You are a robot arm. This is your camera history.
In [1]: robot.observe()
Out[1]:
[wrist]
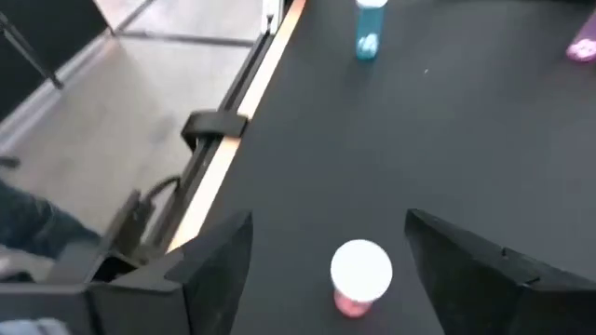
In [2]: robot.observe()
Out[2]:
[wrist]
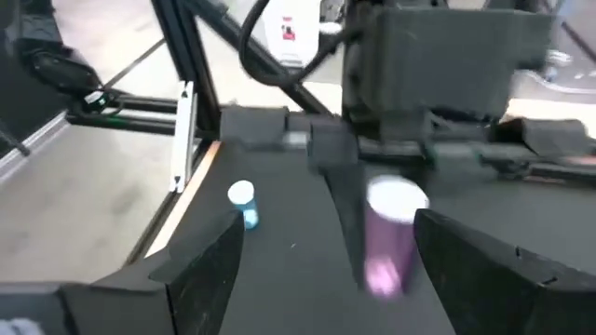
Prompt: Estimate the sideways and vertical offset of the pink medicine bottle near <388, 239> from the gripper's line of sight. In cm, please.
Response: 3.4 cm right, 3.0 cm down

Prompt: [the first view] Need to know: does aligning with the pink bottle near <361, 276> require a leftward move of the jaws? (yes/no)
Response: No

